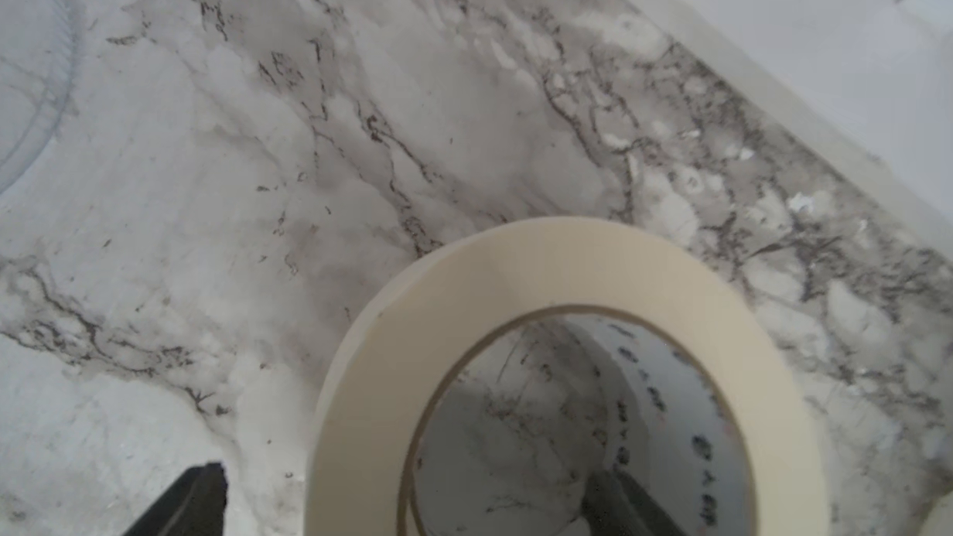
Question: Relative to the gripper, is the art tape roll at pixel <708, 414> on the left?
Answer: No

